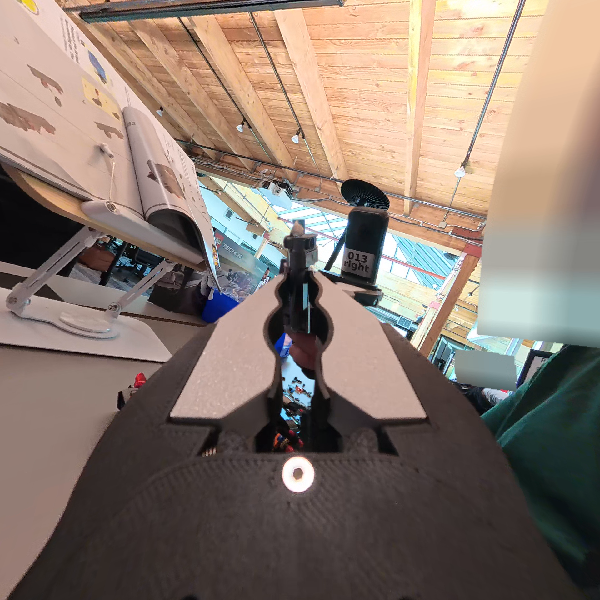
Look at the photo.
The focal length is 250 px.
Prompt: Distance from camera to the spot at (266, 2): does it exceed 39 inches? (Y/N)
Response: Y

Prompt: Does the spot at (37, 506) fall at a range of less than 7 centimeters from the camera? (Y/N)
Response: N

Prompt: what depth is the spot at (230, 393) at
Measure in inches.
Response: About 2.7 inches

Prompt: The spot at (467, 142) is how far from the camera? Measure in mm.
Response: About 2880 millimeters

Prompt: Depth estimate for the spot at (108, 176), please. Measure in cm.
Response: About 29.7 centimeters

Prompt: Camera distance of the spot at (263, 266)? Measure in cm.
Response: About 101.0 centimeters

